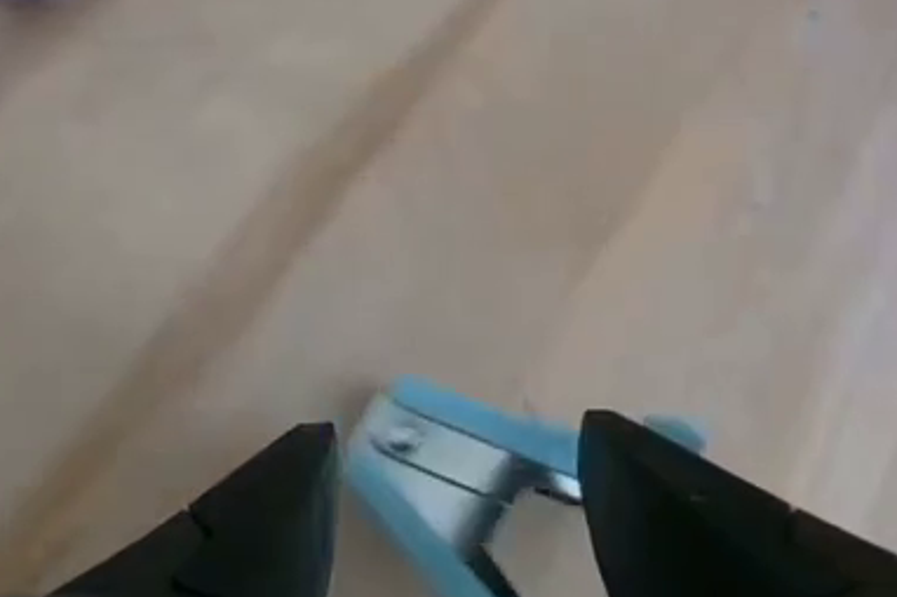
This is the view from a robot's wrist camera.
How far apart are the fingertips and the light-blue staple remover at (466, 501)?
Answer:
1.4 centimeters.
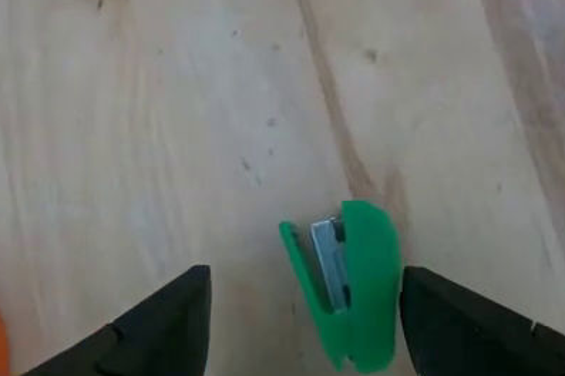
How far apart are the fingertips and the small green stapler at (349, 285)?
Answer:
1.1 centimeters.
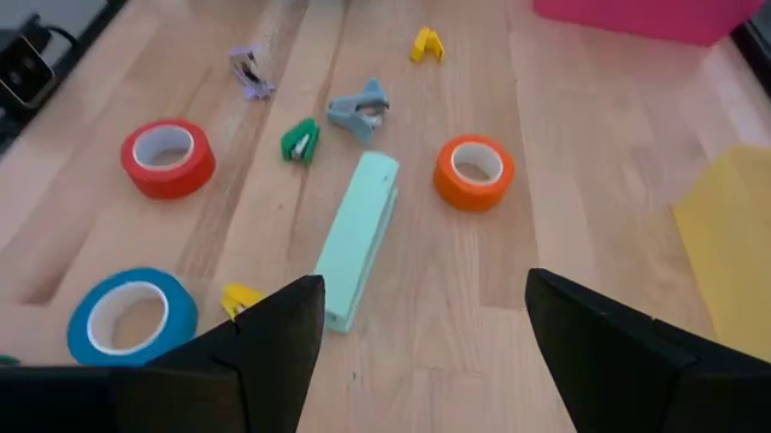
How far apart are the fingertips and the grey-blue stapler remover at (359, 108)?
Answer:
26.3 centimeters.
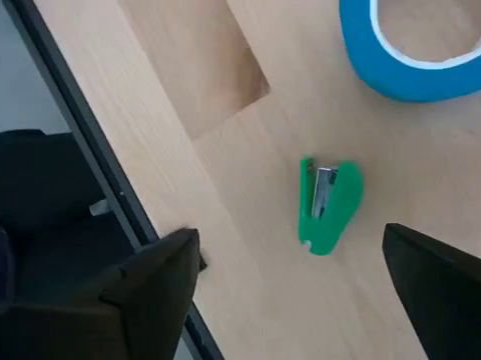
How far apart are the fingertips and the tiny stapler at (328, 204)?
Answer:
2.8 centimeters.
